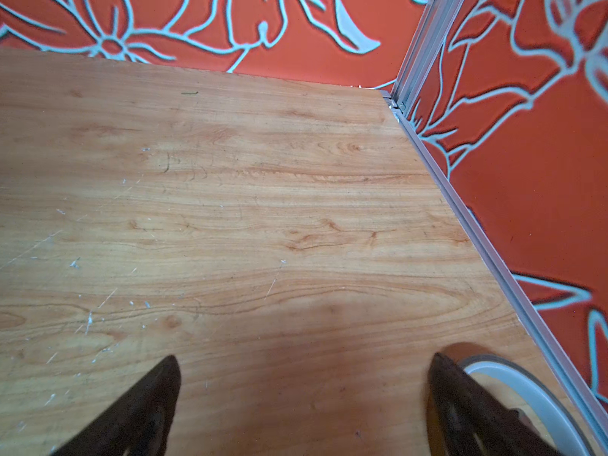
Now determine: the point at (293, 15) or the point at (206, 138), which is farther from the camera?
the point at (293, 15)
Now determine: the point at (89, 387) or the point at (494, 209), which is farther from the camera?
the point at (494, 209)
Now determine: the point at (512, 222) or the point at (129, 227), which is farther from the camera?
the point at (512, 222)
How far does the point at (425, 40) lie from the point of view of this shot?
15.7 inches
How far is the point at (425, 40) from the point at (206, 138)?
14.7 inches
